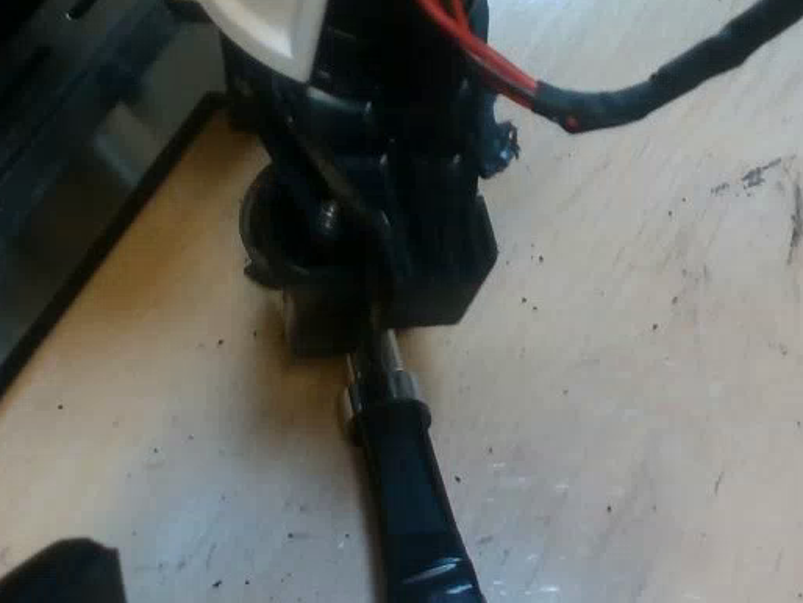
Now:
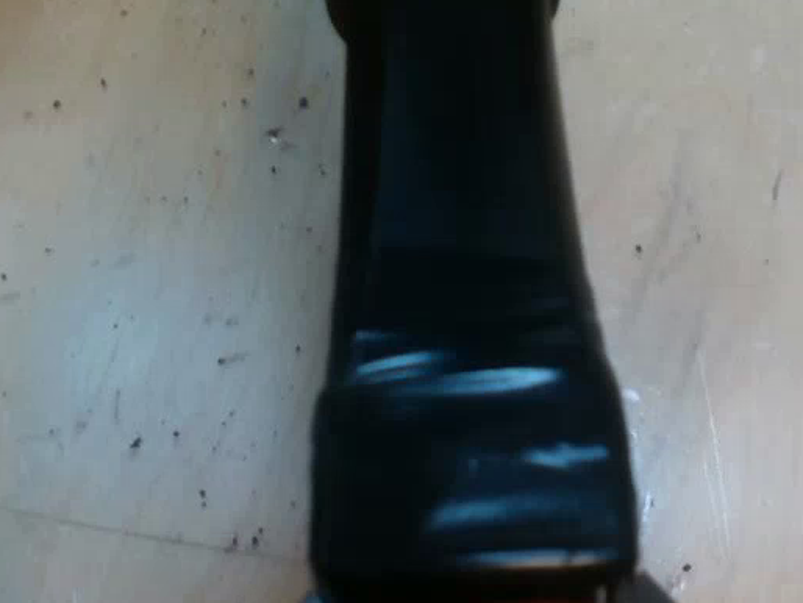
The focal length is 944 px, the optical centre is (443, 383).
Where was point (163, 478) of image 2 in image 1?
out of view
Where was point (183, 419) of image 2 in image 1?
[254, 572]
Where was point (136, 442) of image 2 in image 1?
[217, 583]
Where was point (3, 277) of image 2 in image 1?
[155, 450]
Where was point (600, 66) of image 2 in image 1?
[600, 376]
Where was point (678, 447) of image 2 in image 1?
out of view
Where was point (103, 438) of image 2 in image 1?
[195, 576]
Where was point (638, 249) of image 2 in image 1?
[608, 509]
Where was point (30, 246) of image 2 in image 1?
[179, 432]
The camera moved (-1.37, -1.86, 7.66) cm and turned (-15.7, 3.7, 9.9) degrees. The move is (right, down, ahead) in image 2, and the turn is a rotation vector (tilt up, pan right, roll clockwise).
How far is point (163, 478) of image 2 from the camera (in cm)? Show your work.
Same point in image 1: out of view, so can't triangulate
Depth by eye ≈ 20.3 cm
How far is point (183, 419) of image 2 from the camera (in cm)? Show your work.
Same point in image 1: (254, 572)
Lens distortion: small
Corrected for the turn = (254, 572) rotated by (15.7, -3.7, -9.9) degrees = (207, 347)
Disparity in y = 347 - 419 = -72 px
Pixels from centre = 347 - 383 = -36 px
Depth = (focal length · move down - pixels from centre · move ahead) / disparity = (944 · (-1.86) - (-36) · 7.66) / (-72) = (-1755.84 - (-275.76)) / (-72) = -1480.08 / (-72) = 20.6 cm
